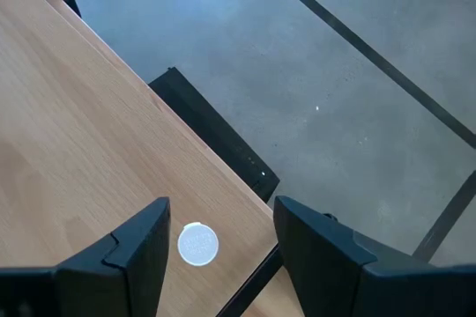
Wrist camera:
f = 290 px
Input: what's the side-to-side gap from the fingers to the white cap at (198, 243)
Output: 0.012 m to the left.
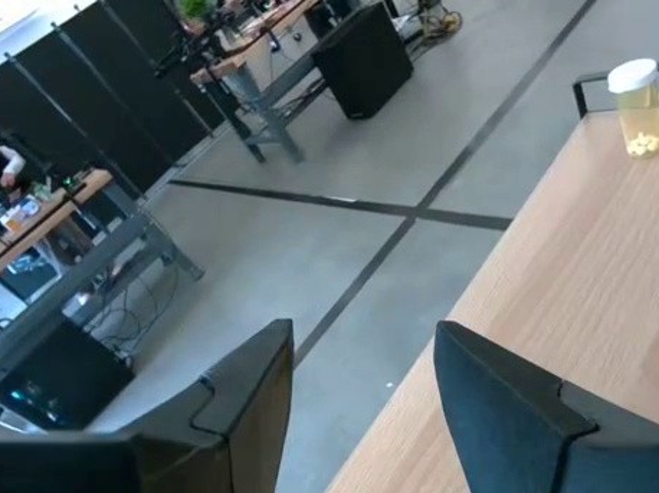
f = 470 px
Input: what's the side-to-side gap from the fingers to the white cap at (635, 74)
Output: 0.186 m to the right.
